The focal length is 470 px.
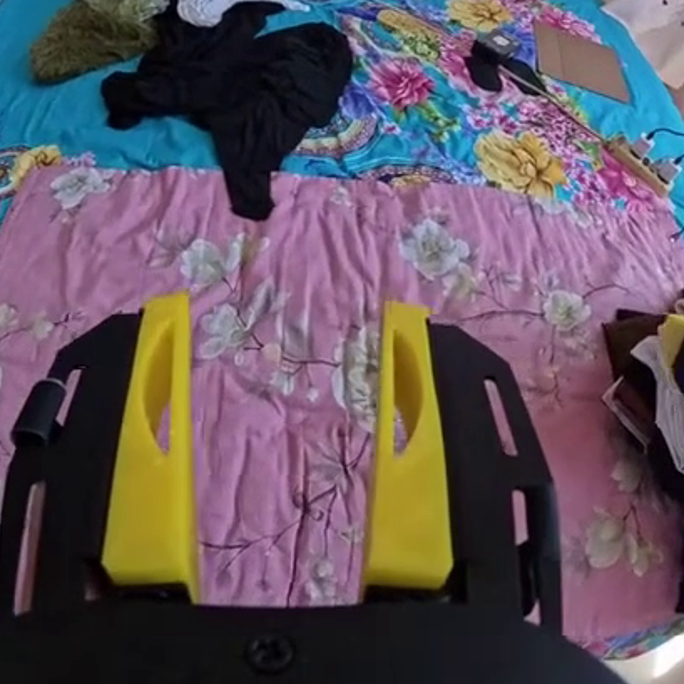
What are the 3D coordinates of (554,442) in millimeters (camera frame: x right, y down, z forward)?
(361, 176, 761)

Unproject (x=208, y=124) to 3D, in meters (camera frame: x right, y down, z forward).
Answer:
(-0.288, -0.471, 0.925)

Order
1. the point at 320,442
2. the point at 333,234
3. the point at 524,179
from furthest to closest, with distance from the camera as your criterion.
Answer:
the point at 524,179
the point at 333,234
the point at 320,442

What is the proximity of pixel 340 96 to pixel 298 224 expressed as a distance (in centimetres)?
40.0

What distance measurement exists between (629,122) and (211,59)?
1170 millimetres

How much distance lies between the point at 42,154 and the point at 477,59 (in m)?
1.16

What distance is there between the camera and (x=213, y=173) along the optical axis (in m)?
0.90

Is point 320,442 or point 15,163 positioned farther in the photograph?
point 15,163

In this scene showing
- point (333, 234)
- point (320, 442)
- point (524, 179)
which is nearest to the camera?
point (320, 442)

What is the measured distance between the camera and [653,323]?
0.81 m

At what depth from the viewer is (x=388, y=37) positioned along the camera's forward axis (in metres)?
1.13

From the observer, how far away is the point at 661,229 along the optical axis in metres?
0.98

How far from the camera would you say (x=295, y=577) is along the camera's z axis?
0.65m

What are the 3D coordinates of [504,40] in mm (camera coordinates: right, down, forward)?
(489, -834, 1131)

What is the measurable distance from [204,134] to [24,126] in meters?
0.49

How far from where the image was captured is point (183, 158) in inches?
35.42

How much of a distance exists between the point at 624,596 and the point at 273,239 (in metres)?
0.89

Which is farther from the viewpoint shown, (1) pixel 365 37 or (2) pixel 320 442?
(1) pixel 365 37

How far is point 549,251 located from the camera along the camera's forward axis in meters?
0.91

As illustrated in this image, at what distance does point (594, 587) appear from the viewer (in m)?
0.68

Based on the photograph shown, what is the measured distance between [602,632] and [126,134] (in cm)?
135.6

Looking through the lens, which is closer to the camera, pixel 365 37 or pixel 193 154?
pixel 193 154

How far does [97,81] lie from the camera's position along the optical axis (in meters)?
0.98
